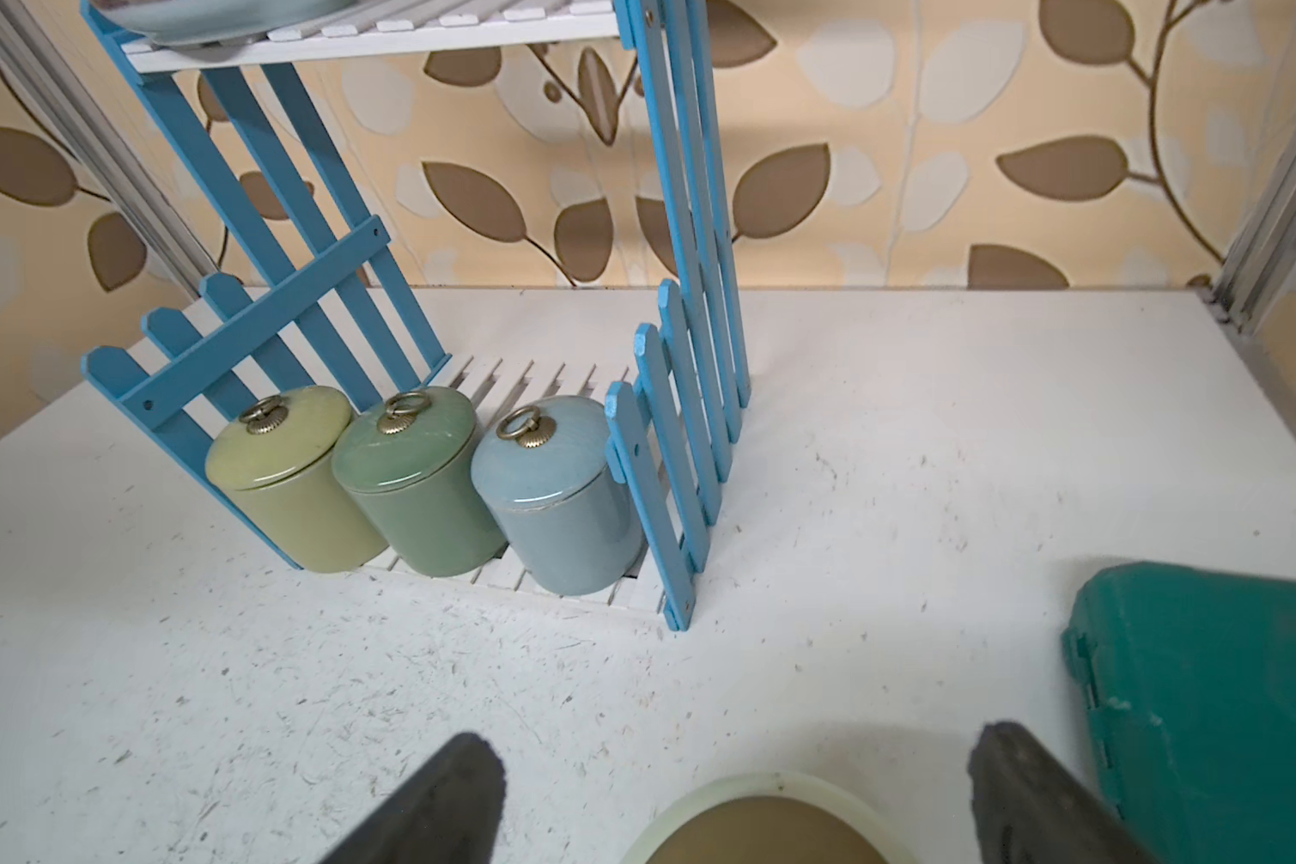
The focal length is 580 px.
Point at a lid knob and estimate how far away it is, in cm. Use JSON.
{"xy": [526, 425], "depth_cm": 30.5}
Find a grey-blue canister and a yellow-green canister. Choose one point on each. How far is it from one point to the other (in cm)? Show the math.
Grey-blue canister: pixel (561, 508), depth ~ 29.7 cm
Yellow-green canister: pixel (275, 447), depth ~ 32.9 cm
Difference in the image plane ~ 17.5 cm
Depth difference = 32.9 - 29.7 = 3.2 cm
Straight-line distance = sqrt(difference in the image plane**2 + depth difference**2) = sqrt(17.5**2 + 3.2**2) = 17.8 cm
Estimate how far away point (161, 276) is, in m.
0.74
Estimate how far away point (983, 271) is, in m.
0.58
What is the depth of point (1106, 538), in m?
0.36
